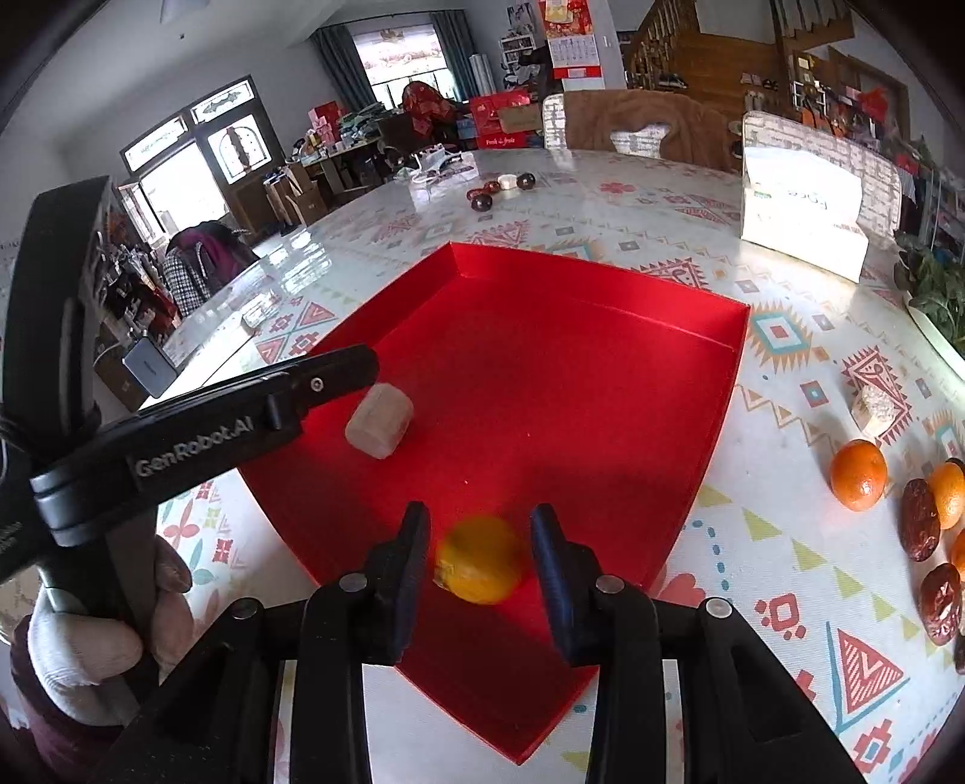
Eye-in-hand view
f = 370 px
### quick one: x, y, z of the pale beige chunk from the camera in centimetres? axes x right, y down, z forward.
(-4.9, 0.2, 18.3)

